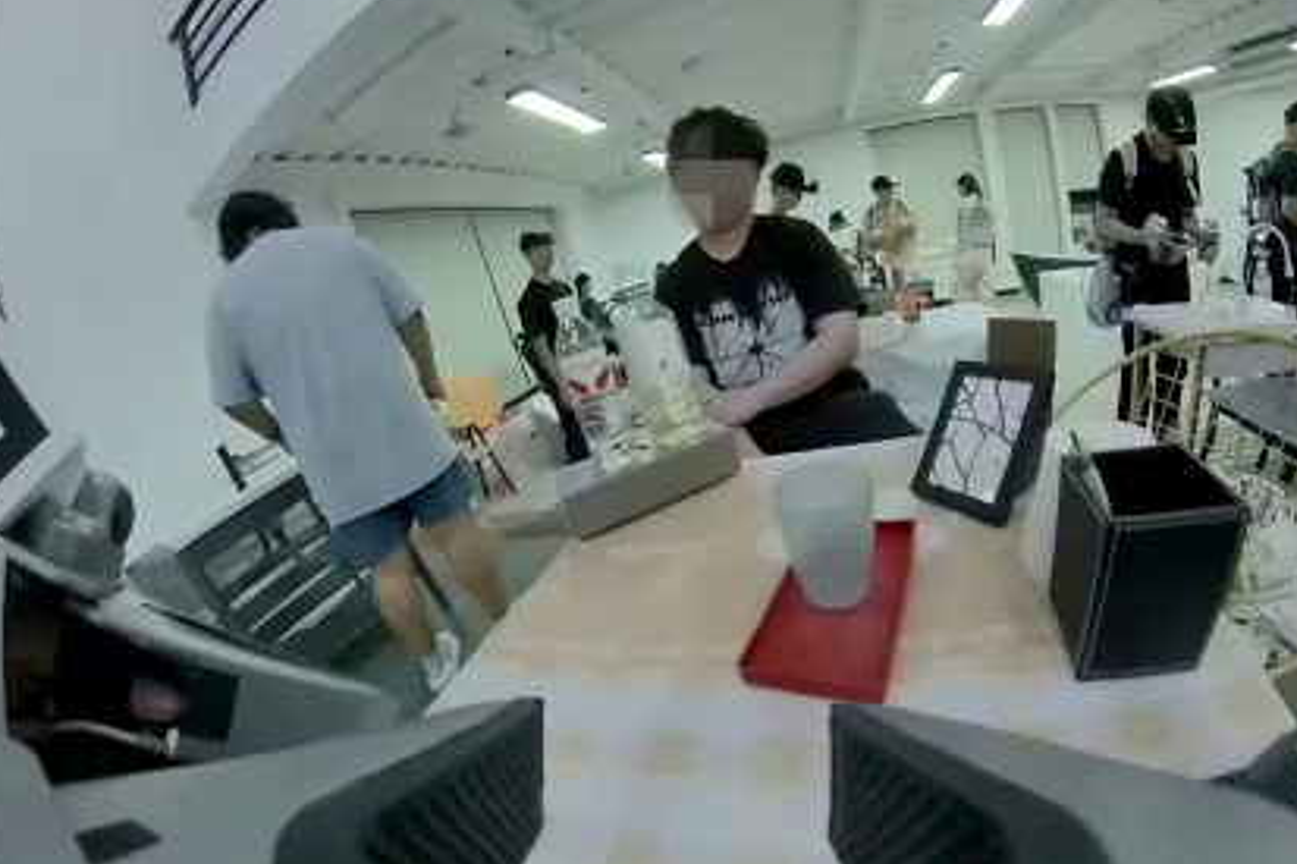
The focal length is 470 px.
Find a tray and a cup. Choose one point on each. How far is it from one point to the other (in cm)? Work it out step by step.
Tray: at (811, 651), depth ≈ 32.1 cm
Cup: at (824, 504), depth ≈ 34.7 cm
Difference in the image plane ≈ 10.6 cm
Depth difference = 34.7 - 32.1 = 2.6 cm
Distance = √(difference in the image plane² + depth difference²) = √(10.6² + 2.6²) = 10.9 cm
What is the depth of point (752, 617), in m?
0.376
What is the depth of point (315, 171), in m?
2.448
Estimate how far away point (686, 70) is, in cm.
296.3
